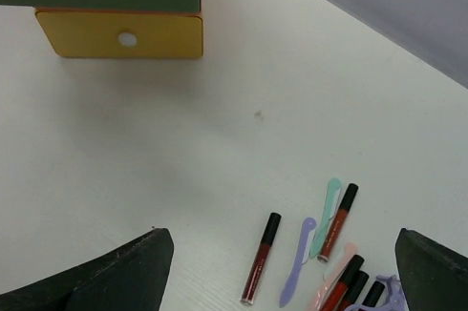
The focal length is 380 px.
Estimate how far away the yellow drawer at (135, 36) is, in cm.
44.5
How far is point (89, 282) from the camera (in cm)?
8.9
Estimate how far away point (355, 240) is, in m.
0.435
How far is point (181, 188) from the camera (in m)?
0.430
